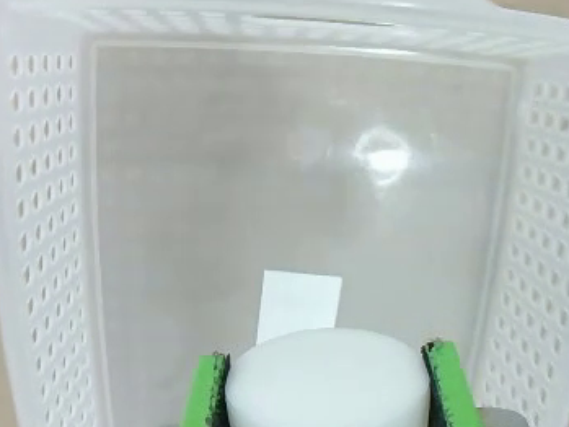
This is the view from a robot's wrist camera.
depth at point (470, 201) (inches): 9.9
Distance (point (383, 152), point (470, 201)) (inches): 1.8
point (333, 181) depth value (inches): 9.7
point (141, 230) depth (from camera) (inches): 9.9
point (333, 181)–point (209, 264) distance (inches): 2.6
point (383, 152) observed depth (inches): 9.6
